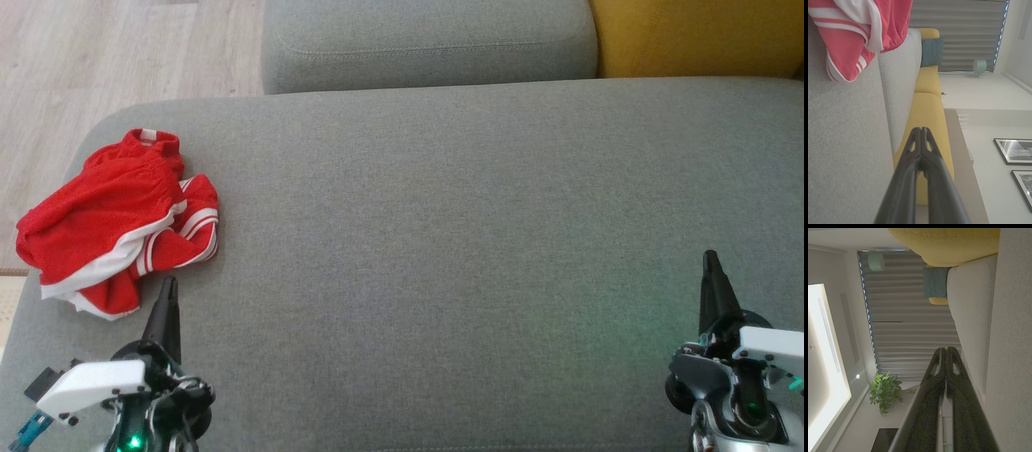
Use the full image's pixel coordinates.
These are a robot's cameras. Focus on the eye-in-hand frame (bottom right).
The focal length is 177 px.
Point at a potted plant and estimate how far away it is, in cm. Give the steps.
Location: (885, 390)
Edge pixels: (870, 401), (898, 379)
Apparent size = √((898 - 870)² + (401 - 379)²) = 36 px
Actual size ≈ 70.7 cm
Distance = focal length · actual size / apparent size = 177 · 70.7 / 36 = 347.6 cm
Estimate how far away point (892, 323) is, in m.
3.98
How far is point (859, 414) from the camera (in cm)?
351.8
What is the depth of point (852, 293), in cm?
370.3
